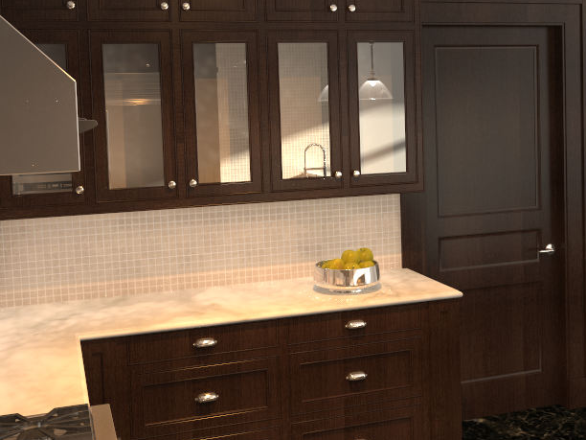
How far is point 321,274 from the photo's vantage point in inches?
154

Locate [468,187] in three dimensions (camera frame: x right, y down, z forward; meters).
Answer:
(0.97, -0.18, 4.63)

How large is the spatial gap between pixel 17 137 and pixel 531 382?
13.0ft

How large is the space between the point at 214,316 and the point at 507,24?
2.26m

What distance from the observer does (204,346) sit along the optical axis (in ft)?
11.7

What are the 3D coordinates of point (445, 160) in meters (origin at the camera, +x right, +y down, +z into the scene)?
(0.83, -0.32, 4.57)

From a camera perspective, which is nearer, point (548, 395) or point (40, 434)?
point (40, 434)

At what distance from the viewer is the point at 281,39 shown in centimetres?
383

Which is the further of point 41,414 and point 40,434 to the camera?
point 41,414

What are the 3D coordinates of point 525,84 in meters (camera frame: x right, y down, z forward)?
(1.31, -0.76, 4.65)

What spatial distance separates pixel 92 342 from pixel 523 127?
262cm

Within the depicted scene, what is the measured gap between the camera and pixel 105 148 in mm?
3683

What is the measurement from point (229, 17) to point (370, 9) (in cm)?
68

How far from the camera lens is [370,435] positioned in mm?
3866

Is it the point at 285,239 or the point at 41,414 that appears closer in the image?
the point at 41,414

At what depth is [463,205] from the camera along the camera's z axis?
463 cm

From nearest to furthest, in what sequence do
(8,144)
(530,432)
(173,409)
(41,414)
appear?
(8,144)
(41,414)
(173,409)
(530,432)

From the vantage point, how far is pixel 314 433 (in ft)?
12.4

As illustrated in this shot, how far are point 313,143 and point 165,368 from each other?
1205 millimetres

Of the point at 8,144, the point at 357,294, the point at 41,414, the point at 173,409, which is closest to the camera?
the point at 8,144

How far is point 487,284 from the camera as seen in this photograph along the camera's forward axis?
15.5 ft

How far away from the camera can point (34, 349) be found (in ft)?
10.6

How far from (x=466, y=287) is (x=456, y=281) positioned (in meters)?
0.07
